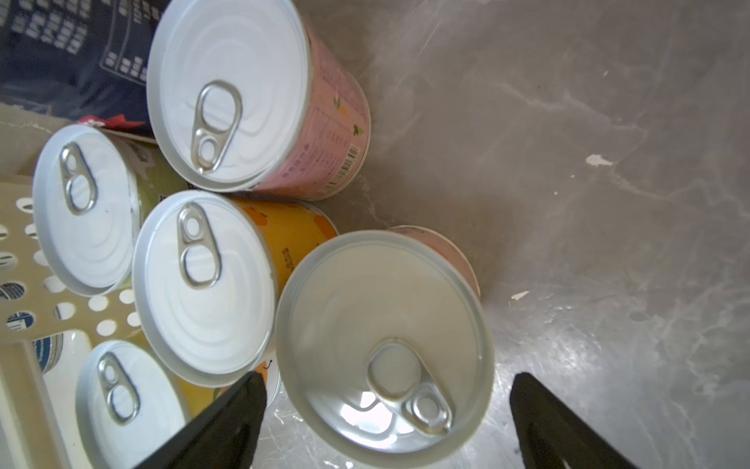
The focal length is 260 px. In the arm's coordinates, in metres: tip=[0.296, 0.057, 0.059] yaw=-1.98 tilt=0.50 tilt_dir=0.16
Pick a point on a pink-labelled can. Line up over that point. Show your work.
Pink-labelled can: at (385, 346)
Spot straight below the gripper: (384, 387)
Error right in the image ~ 0.002 m
Error up in the image ~ 0.017 m
Image right, in the arm's axes = (cos(yaw), sin(yaw)) = (cos(-1.98), sin(-1.98)) = (-0.398, -0.917)
Image up, in the arm's axes = (-sin(yaw), cos(yaw)) = (0.917, -0.398)
Move = error right * image right + error up * image up = 0.002 * (-0.398, -0.917) + 0.017 * (0.917, -0.398) = (0.015, -0.009) m
Goal = tip + move = (0.296, 0.057) + (0.015, -0.009) = (0.311, 0.048) m
Distance to move = sqrt(0.015**2 + (-0.009)**2) = 0.017 m
Lined up already (within 0.02 m)? 0.017 < 0.02, so yes
